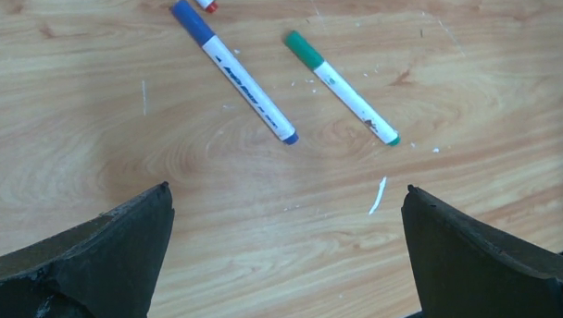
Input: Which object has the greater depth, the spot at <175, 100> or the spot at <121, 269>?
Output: spot at <175, 100>
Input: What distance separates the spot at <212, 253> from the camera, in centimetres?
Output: 28.1
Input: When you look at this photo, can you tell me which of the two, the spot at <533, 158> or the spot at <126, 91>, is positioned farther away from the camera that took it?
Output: spot at <533, 158>
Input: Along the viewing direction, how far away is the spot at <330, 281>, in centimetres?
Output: 31.6
